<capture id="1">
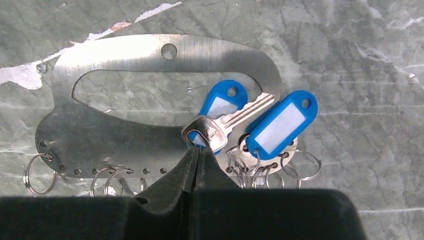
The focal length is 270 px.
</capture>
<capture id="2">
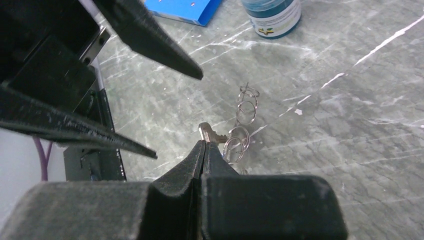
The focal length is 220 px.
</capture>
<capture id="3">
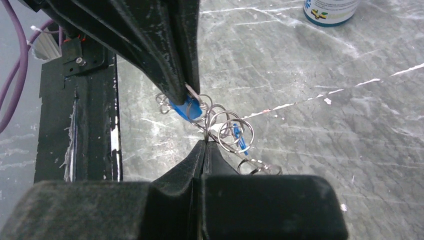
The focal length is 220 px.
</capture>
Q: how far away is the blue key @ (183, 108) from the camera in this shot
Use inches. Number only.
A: 5.3
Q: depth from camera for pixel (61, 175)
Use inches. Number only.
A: 10.6
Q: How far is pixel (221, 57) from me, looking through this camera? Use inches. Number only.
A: 11.5
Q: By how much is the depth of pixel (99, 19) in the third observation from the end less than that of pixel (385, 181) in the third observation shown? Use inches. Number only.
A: 3.0
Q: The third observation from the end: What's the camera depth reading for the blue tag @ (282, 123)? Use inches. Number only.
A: 5.9
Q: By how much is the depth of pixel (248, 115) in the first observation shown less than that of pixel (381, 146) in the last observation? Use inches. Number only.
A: 2.7
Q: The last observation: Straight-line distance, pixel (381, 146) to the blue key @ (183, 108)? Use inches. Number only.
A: 8.2
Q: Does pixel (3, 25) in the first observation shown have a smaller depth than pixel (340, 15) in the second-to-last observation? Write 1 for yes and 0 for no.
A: 1
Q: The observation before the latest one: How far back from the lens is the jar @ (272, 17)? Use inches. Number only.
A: 9.9
